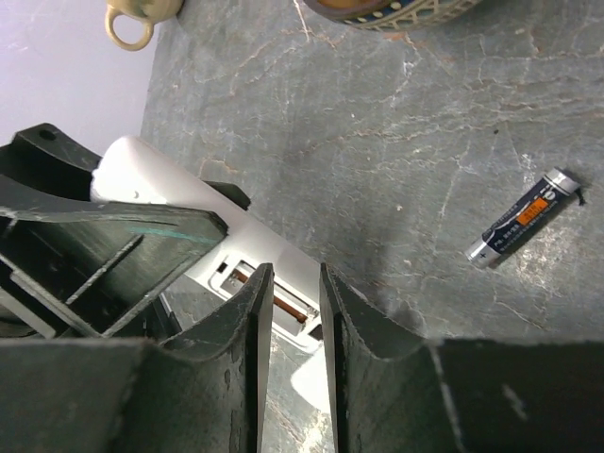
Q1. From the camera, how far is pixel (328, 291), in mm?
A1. 116 millimeters

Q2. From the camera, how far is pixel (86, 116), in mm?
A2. 581 millimeters

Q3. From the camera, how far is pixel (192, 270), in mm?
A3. 168 millimeters

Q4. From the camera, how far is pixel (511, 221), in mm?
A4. 127 millimeters

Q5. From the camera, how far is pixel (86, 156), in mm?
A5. 191 millimeters

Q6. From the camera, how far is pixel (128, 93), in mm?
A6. 599 millimeters

